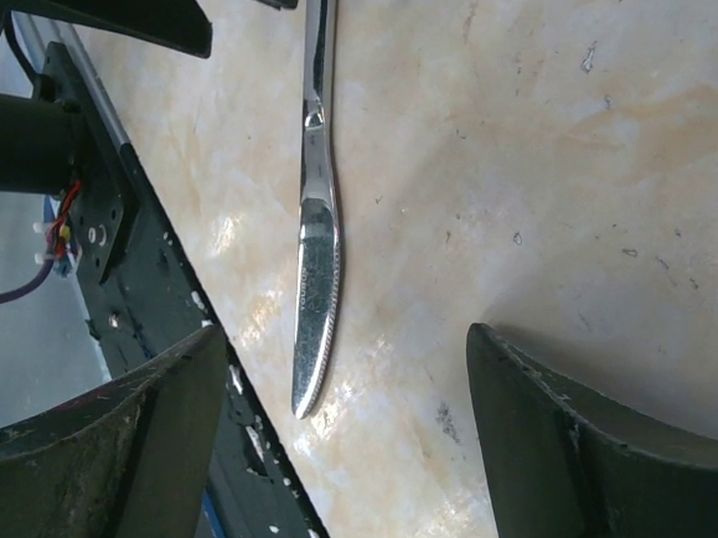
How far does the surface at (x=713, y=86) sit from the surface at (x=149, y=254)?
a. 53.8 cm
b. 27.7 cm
b.
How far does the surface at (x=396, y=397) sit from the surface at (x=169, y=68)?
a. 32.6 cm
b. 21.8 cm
b.
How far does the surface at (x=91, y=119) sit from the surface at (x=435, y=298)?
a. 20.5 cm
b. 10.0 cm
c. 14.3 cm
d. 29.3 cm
d.
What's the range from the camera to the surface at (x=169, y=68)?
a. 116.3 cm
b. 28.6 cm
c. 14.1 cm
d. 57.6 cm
b.
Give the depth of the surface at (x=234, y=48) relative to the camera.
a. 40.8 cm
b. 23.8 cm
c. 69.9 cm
b.
